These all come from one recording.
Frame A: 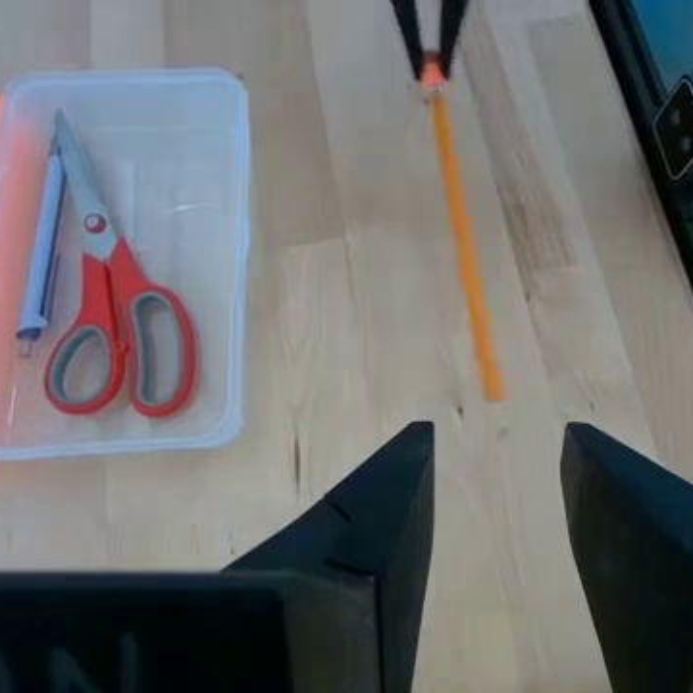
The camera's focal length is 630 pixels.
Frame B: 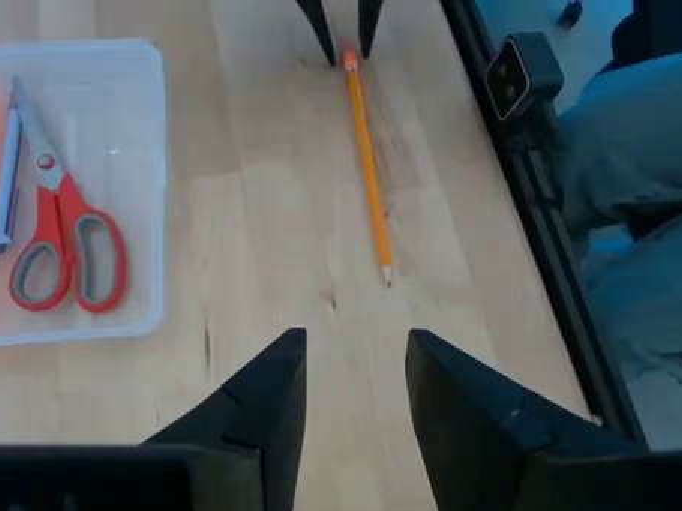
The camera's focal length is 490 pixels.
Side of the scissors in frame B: left.
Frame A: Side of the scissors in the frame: left.
